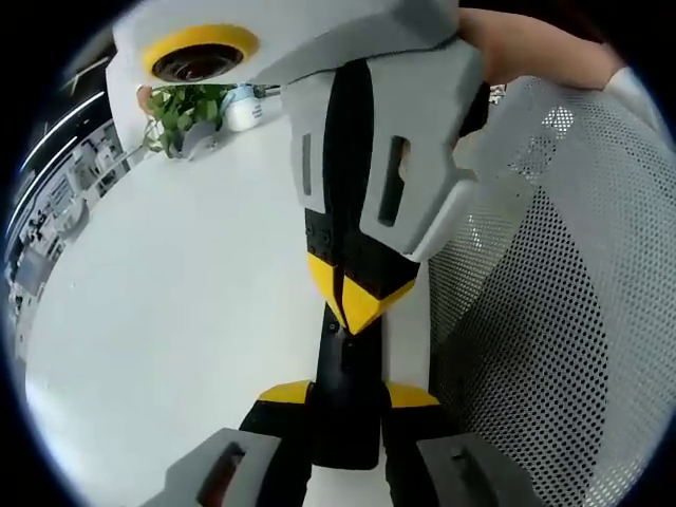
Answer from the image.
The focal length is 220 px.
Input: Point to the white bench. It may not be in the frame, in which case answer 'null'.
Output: x=180, y=317
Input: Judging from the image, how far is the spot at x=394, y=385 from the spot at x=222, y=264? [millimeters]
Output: 178 mm
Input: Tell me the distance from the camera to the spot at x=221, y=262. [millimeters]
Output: 186 mm
